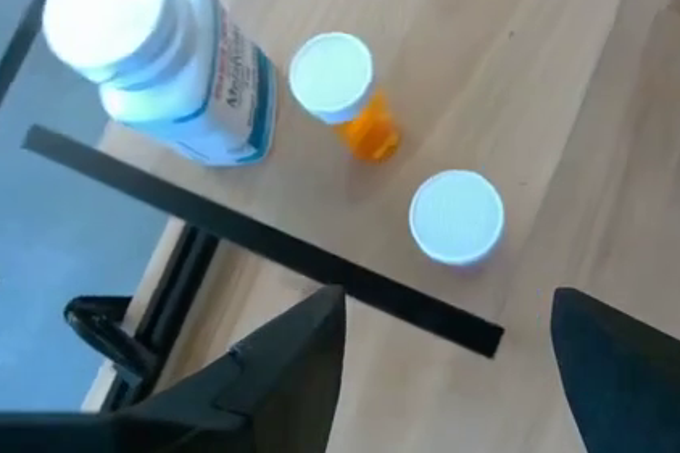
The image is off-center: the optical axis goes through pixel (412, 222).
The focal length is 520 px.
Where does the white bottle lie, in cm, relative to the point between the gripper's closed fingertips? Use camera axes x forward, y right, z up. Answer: 3.7, -8.7, 7.3
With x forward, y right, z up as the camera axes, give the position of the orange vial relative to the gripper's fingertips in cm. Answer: 4.7, -3.3, 5.9
